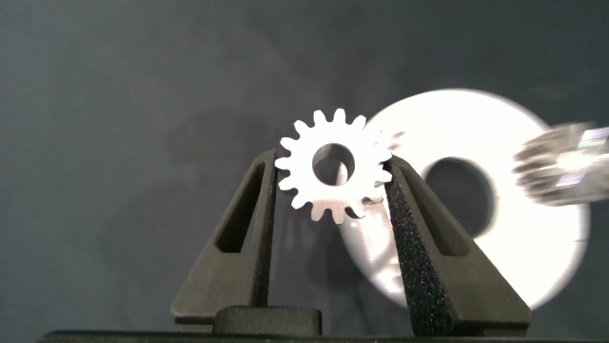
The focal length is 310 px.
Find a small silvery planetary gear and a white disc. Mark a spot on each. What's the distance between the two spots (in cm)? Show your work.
Small silvery planetary gear: pixel (335, 139), depth ≈ 11.0 cm
White disc: pixel (463, 124), depth ≈ 19.2 cm
Gap in the image plane ≈ 9.1 cm
Depth gap = 19.2 - 11.0 = 8.2 cm
Distance = sqrt(gap in the image plane^2 + depth gap^2) = sqrt(9.1^2 + 8.2^2) = 12.2 cm
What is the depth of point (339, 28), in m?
0.221
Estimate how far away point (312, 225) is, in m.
0.190
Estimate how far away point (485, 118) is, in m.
0.192
